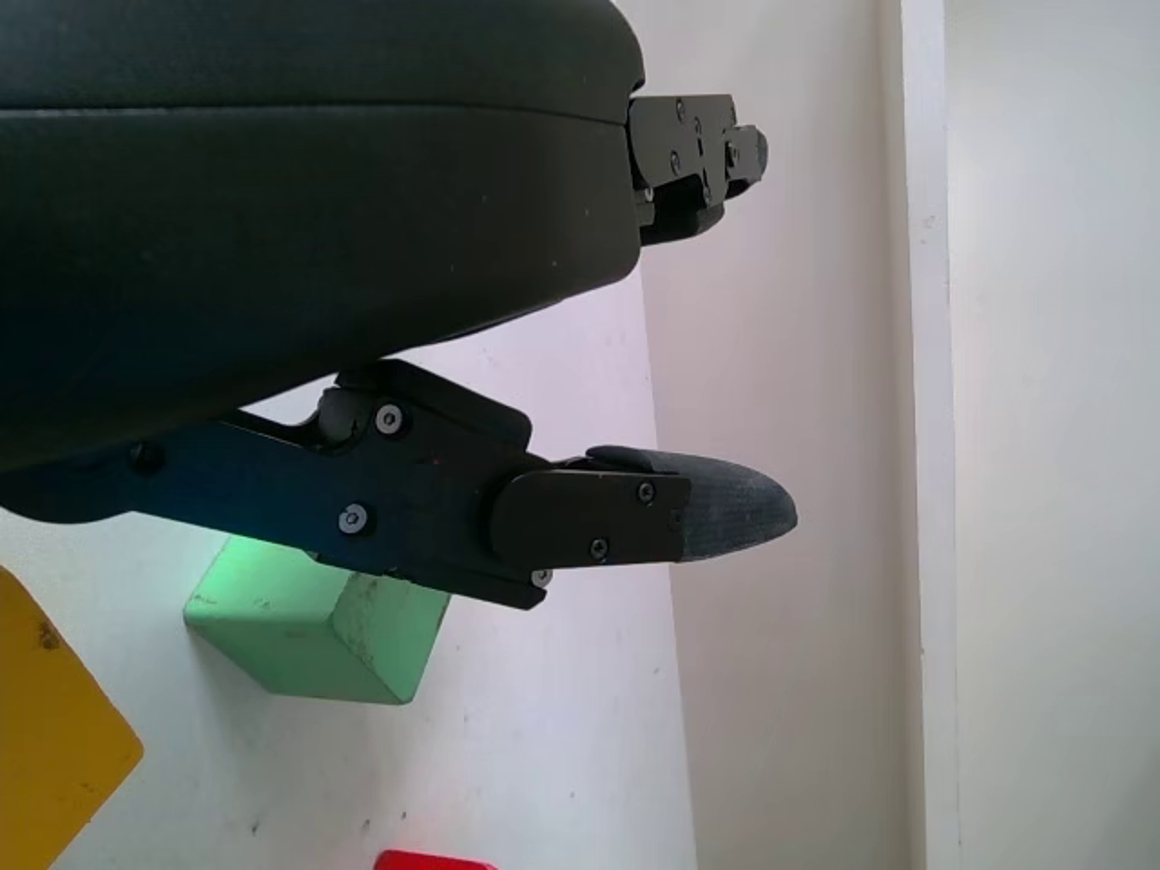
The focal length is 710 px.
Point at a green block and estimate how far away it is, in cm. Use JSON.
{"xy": [318, 626], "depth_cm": 15.7}
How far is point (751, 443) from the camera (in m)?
0.58
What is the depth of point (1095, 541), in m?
0.58
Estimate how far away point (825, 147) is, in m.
0.52
